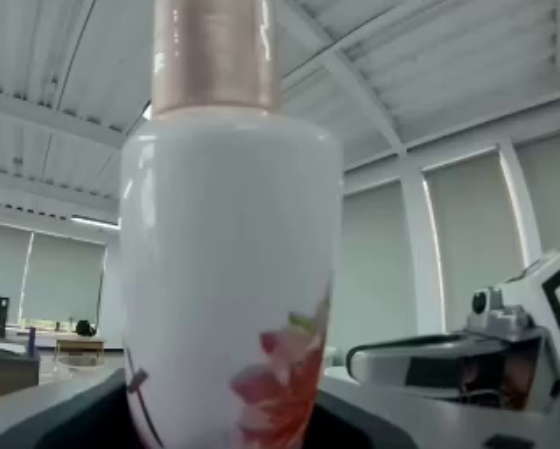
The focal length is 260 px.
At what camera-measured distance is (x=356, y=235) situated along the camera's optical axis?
341.2 centimetres

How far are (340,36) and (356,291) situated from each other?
268.1 centimetres

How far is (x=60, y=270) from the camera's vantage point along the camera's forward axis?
178.07 inches

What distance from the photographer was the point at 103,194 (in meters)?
3.75

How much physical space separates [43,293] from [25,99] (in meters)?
4.63

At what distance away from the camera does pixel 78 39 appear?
1324 mm

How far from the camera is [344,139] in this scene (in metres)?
2.97

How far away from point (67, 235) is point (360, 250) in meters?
5.81

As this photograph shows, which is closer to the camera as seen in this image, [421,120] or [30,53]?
[30,53]

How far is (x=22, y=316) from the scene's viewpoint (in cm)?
368.5

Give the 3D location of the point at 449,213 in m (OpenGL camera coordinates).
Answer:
(1.773, 0.122, -2.728)

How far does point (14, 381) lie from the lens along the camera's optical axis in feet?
3.40

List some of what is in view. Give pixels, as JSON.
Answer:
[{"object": "bottle", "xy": [229, 301]}]

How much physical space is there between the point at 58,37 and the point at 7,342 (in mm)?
2573

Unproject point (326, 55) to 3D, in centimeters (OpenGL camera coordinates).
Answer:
(35.7, 111.6, -168.5)

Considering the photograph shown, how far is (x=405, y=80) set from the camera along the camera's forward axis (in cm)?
211.3

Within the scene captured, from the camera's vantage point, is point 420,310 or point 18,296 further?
point 18,296
